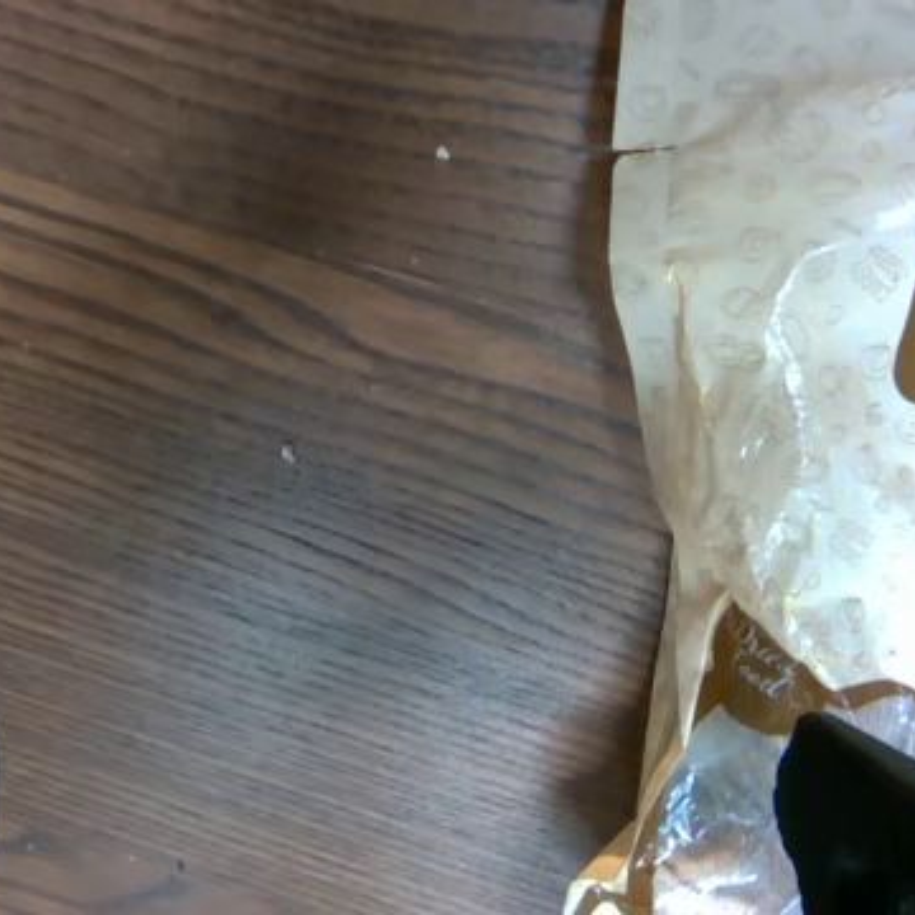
- the bag at pixel (901, 230) along-axis offset from the jaw tips: 1.7 in
- offset from gripper axis to the bag at pixel (901, 230): Right 2.9 in, then up 2.0 in
